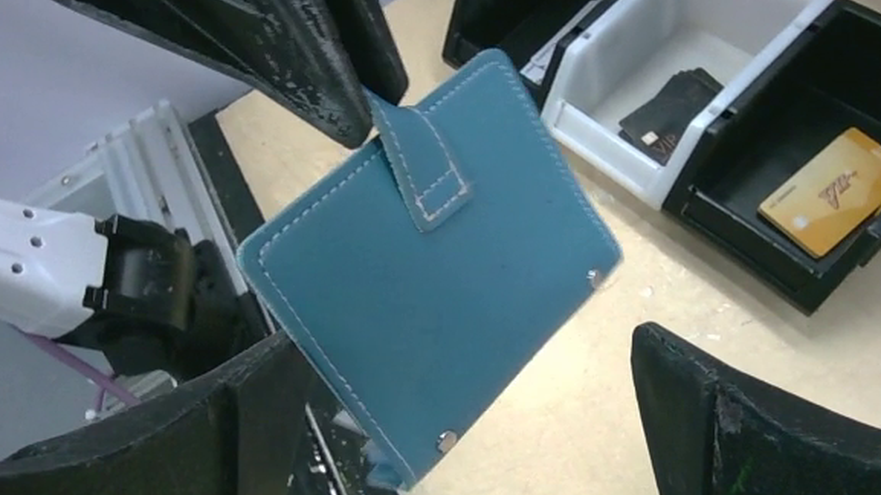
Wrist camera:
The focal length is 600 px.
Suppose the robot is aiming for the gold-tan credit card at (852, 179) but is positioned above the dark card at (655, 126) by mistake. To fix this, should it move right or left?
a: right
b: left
a: right
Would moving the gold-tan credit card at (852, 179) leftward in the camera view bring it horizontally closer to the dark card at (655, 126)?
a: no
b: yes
b: yes
